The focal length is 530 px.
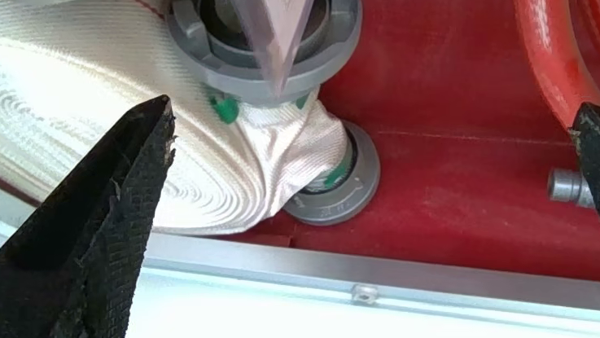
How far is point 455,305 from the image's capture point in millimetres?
409

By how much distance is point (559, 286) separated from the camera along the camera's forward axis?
1.273 ft

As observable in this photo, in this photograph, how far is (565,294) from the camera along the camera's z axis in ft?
1.259

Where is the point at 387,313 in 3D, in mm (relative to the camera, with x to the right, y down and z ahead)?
(70, 115, 420)

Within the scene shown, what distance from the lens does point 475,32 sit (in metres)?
0.370

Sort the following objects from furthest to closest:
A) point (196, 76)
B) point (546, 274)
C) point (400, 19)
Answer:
1. point (546, 274)
2. point (400, 19)
3. point (196, 76)

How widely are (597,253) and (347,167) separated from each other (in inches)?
9.21

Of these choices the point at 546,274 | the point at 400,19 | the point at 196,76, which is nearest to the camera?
the point at 196,76

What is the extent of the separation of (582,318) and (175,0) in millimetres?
356

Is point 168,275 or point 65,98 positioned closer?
point 65,98

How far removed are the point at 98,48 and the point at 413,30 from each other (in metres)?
0.222

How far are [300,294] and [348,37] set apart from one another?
0.778 feet

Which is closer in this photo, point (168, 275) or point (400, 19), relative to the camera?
point (400, 19)

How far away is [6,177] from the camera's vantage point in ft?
1.302

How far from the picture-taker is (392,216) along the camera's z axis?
0.505m

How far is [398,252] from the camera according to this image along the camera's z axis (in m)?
0.488

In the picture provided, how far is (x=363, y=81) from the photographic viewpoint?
0.459 metres

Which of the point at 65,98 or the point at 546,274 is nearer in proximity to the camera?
the point at 65,98

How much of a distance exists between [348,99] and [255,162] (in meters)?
0.159

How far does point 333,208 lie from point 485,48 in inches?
7.77

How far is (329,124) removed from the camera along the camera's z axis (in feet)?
1.487

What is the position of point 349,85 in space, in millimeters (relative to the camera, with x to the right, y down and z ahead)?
(45, -75, 466)

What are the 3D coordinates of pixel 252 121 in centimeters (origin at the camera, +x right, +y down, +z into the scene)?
(-3.0, -3.0, 33.8)
